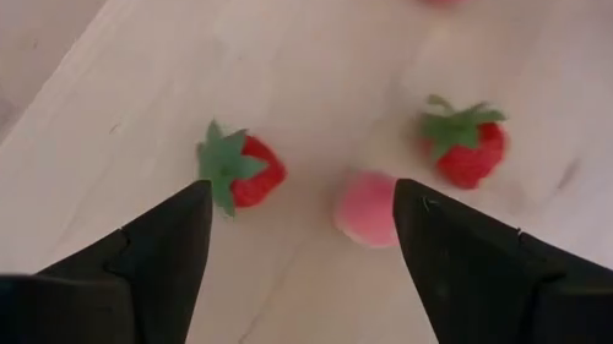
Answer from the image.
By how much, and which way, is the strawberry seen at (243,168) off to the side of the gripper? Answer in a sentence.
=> Relative to the jaws, the side-to-side position of the strawberry seen at (243,168) is 1.5 cm left.
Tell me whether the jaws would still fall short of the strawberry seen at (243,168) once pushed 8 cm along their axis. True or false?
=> False.
